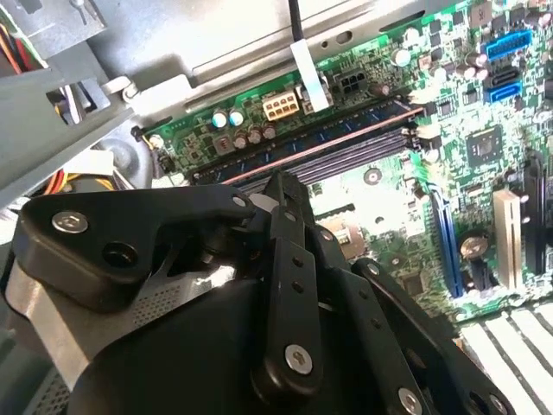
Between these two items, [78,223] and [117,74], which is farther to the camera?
[117,74]

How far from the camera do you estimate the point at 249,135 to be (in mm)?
197

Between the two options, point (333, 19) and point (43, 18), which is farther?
point (333, 19)

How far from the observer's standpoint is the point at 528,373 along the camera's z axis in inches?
9.67

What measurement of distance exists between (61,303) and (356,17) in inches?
7.74

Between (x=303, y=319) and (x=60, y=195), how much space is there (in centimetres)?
5.9

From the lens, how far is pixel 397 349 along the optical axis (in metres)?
0.077

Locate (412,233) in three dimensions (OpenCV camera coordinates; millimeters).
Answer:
(100, 20, 249)

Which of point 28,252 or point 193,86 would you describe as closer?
point 28,252

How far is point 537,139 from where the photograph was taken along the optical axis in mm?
215

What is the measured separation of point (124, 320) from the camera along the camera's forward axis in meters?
0.068

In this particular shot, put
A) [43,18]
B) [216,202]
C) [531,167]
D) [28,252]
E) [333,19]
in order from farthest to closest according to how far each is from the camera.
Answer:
[531,167] > [333,19] > [43,18] > [216,202] > [28,252]

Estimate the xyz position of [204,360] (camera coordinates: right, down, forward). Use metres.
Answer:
(-0.013, 0.028, 0.061)

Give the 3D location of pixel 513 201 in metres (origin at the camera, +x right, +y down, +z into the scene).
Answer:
(0.154, -0.003, 0.219)

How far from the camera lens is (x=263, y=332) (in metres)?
0.066

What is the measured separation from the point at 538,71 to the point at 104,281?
0.797 ft

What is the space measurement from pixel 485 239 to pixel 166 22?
0.255 metres

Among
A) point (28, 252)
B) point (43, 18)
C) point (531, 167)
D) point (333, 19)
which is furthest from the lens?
point (531, 167)

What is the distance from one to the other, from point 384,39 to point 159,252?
0.166 meters

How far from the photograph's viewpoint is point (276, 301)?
0.074m

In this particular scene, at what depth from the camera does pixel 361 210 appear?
0.238 m

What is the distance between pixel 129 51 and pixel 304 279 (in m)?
0.183

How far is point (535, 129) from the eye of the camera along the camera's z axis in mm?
211
